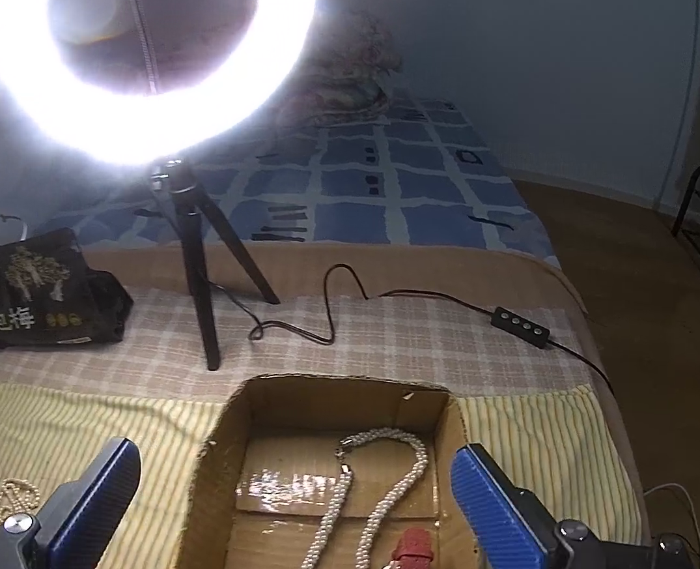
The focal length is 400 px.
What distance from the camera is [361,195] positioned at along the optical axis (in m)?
0.715

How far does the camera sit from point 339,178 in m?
0.775

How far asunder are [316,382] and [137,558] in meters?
0.203

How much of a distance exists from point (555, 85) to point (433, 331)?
1485 millimetres

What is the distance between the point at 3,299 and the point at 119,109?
0.287 metres

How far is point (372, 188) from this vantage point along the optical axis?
0.740m

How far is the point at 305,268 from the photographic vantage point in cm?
50.8

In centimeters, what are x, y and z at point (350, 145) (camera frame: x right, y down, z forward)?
(0.7, -33.3, 92.0)

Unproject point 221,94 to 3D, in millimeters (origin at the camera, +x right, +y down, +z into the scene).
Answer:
(-91, -146, 267)

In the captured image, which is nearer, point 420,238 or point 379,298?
point 379,298

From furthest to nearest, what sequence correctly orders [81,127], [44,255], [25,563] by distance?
1. [44,255]
2. [81,127]
3. [25,563]

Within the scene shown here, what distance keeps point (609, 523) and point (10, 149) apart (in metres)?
1.089

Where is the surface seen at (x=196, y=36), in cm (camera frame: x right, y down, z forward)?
(-10.2, -18.4, 23.6)

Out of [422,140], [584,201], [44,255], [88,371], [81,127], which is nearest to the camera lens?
[81,127]

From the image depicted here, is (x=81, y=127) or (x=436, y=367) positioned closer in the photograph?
(x=81, y=127)

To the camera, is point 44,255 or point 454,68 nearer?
point 44,255

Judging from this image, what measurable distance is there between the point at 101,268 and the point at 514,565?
0.610 metres

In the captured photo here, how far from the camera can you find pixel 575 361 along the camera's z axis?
0.391 metres

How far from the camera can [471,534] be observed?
0.207 m

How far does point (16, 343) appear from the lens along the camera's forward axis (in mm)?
378

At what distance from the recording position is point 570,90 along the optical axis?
1.347 m

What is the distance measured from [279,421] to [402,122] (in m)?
1.003

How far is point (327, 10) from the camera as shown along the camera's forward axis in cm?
86.8
